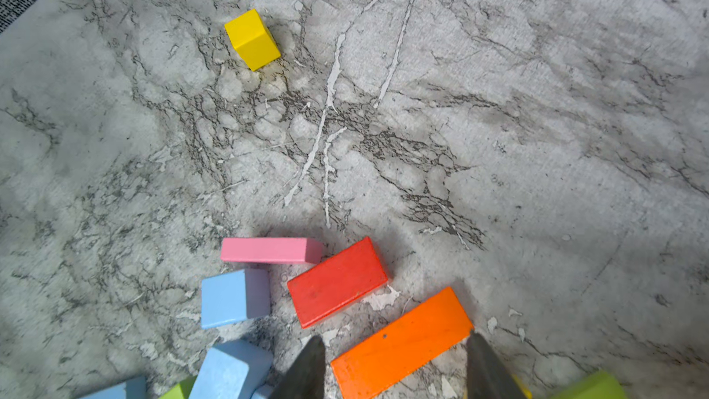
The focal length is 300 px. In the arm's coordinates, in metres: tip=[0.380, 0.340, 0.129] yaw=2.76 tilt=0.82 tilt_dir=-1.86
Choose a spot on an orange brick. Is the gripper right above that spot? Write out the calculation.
Orange brick: at (401, 348)
Where the gripper would land: (414, 329)
Offset right in the picture ≈ -0.009 m
Offset up in the picture ≈ -0.011 m
Picture right, in the arm's axes = (cos(yaw), sin(yaw)) = (cos(2.76), sin(2.76)) = (-0.928, 0.372)
Picture up, in the arm's axes = (-sin(yaw), cos(yaw)) = (-0.372, -0.928)
Move = offset right · picture right + offset up · picture up = -0.009 · (-0.928, 0.372) + (-0.011) · (-0.372, -0.928) = (0.012, 0.007) m
New position = tip + move = (0.380, 0.340) + (0.012, 0.007) = (0.392, 0.347) m
Length of the move = √(0.012² + 0.007²) = 0.014 m
Lined up (within 0.02 m)? 0.014 < 0.02, so yes
